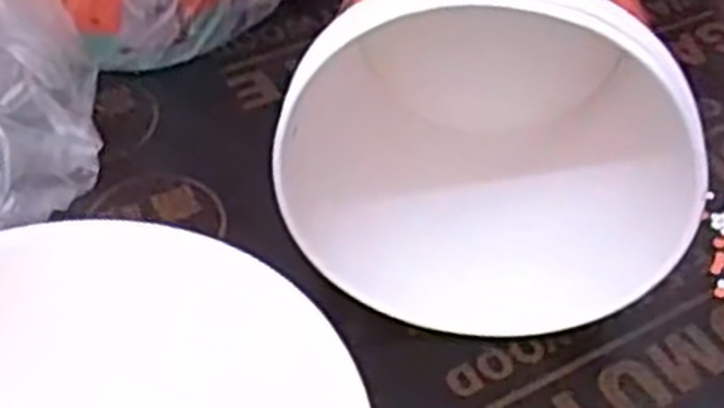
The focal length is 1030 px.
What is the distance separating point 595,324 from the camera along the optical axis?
445 millimetres

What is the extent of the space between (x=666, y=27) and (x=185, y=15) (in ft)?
0.92

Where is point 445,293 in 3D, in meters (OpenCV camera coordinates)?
(0.038, 0.040, 0.462)

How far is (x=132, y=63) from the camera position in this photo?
55.8 cm

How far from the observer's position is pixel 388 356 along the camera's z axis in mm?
442

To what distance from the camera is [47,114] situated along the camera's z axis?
1.523 feet

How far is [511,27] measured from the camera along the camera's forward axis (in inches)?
19.35

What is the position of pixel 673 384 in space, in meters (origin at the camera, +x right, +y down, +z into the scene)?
(0.135, 0.078, 0.439)

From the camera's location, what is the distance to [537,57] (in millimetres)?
503

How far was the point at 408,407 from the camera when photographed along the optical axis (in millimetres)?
425

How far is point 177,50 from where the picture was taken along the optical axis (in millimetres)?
566

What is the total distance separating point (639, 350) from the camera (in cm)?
44.9

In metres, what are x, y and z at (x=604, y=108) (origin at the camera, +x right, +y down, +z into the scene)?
(0.122, -0.048, 0.509)

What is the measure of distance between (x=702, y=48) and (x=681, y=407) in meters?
0.25
